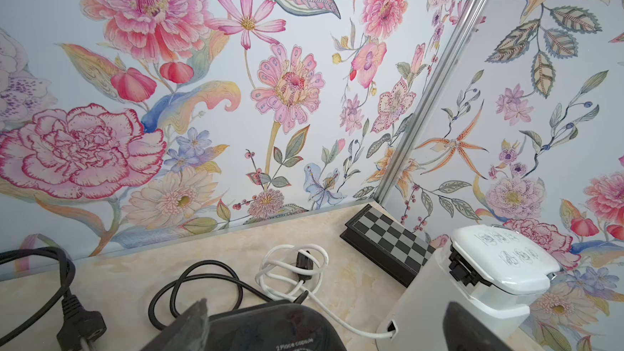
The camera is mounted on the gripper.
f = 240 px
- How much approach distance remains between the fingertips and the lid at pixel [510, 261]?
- Approximately 15.5 centimeters.
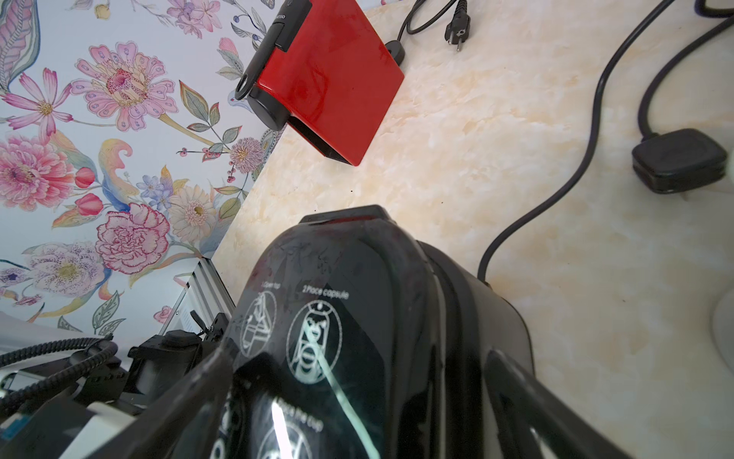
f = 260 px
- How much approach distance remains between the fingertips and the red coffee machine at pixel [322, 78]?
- Approximately 35.6 centimeters.
